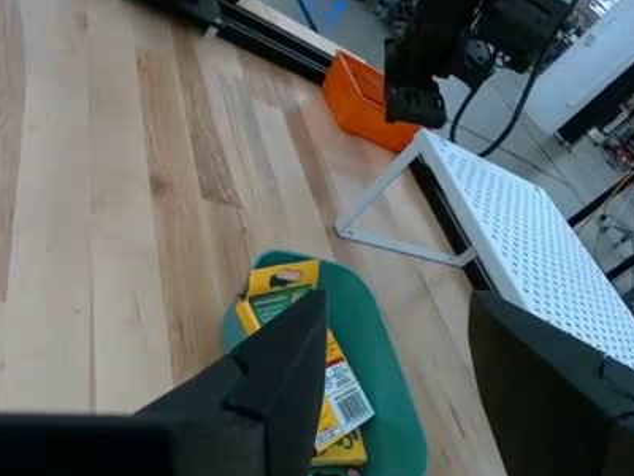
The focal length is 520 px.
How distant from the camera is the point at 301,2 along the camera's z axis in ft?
12.55

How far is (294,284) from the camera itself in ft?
1.15

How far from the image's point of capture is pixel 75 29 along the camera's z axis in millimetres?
470

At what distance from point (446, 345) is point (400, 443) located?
20.2cm

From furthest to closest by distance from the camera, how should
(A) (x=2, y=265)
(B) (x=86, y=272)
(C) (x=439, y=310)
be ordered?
(C) (x=439, y=310), (B) (x=86, y=272), (A) (x=2, y=265)

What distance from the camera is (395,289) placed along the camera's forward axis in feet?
1.71

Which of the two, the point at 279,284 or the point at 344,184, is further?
the point at 344,184

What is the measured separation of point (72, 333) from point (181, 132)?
0.755 feet

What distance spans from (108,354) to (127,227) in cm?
9.8

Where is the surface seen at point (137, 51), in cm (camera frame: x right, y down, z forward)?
(-17.4, -18.1, 50.7)

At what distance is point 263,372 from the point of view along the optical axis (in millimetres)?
71

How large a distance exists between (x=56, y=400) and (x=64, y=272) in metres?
0.08

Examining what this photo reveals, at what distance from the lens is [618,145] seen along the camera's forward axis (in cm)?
467.6

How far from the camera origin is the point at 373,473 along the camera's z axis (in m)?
0.33

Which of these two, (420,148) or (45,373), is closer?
(45,373)

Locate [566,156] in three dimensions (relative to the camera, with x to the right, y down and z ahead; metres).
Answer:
(2.506, -0.817, 4.982)

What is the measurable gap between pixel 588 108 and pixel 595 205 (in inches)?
67.41

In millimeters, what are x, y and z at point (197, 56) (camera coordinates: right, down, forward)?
(-131, -201, 574)

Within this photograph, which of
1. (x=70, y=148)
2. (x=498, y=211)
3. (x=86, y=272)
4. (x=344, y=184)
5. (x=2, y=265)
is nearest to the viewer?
(x=2, y=265)

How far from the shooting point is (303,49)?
736 mm

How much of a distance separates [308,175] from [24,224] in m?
0.30

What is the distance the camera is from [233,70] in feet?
2.00
